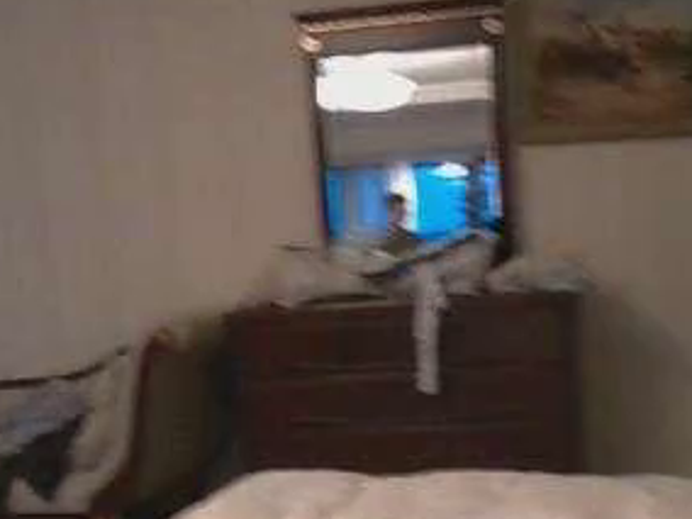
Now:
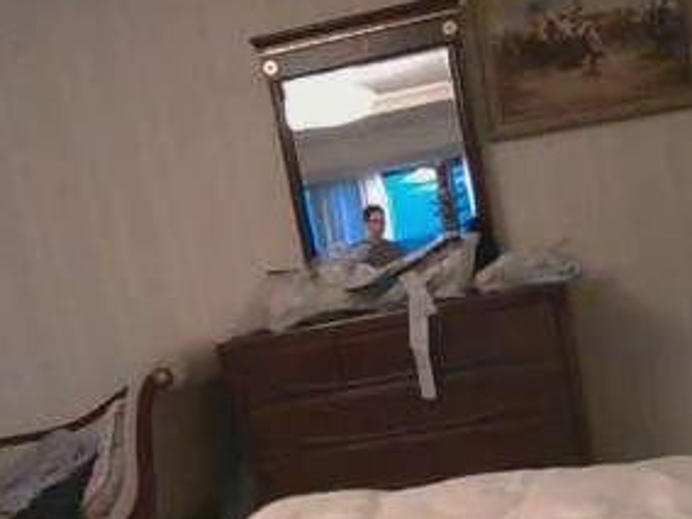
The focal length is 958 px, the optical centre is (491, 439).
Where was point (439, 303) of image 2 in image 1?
[451, 298]
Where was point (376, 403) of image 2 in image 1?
[374, 389]
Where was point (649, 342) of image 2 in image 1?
[653, 361]
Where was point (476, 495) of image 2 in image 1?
[458, 491]
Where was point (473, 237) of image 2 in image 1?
[493, 237]
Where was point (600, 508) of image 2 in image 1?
[579, 517]
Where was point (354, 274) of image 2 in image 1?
[369, 259]
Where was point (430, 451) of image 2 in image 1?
[422, 444]
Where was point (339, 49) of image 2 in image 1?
[382, 35]
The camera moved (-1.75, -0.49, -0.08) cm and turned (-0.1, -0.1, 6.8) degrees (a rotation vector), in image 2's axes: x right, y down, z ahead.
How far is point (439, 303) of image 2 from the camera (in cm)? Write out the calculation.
Same point in image 1: (451, 298)
Lens distortion: small
Without the rotation = (451, 298) rotated by (0.1, 0.1, -6.8) degrees = (436, 302)
Disparity in x = 436 − 439 = -3 px, too small to triangulate
Estimated depth ≈ 309.2 cm
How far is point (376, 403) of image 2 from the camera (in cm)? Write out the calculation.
Same point in image 1: (374, 389)
Lens distortion: small
Without the rotation = (374, 389) rotated by (0.1, 0.1, -6.8) degrees = (370, 401)
Disparity in x = 370 − 376 = -6 px, too small to triangulate
Estimated depth ≈ 317.0 cm
